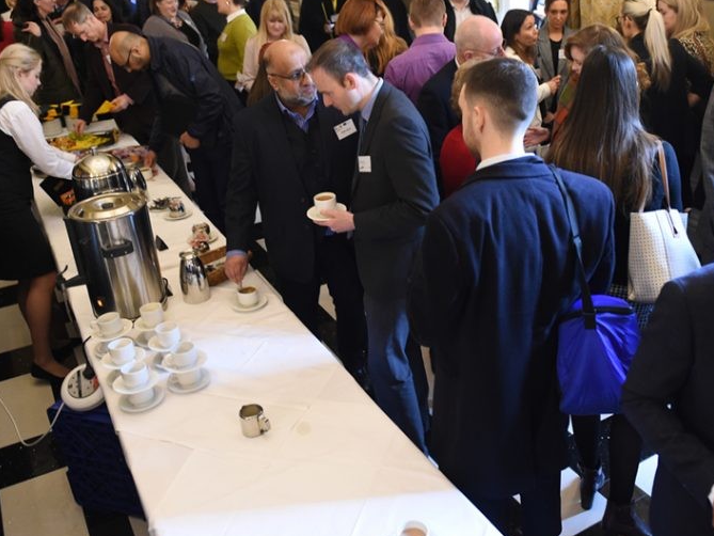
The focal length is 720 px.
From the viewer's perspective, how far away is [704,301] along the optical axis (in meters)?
1.23

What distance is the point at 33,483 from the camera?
2.76 meters

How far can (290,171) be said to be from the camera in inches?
99.6

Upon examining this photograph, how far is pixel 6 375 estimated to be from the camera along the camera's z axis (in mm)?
3472

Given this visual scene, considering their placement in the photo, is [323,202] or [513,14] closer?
[323,202]

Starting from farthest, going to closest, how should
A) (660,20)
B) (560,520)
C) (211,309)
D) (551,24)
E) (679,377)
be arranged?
(551,24) > (660,20) > (211,309) > (560,520) > (679,377)

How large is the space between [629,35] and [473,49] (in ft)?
3.87

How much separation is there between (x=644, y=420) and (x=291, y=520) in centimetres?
75

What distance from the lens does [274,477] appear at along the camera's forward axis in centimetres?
166

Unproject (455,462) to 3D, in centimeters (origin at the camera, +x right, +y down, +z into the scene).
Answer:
(24, 47, 175)

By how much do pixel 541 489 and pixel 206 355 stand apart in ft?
3.28

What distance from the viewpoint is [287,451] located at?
5.71 feet

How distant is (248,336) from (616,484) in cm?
120

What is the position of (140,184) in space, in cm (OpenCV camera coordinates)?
(-95, -37, 329)

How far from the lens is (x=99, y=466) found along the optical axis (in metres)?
2.43

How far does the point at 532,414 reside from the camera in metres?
1.70

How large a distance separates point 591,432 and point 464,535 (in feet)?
3.14

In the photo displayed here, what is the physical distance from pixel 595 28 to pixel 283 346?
1.71m

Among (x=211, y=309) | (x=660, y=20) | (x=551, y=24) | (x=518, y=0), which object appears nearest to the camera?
(x=211, y=309)

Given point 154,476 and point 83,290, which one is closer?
point 154,476

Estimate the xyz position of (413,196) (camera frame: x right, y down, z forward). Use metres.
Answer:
(0.17, -0.22, 2.18)

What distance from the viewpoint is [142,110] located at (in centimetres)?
395
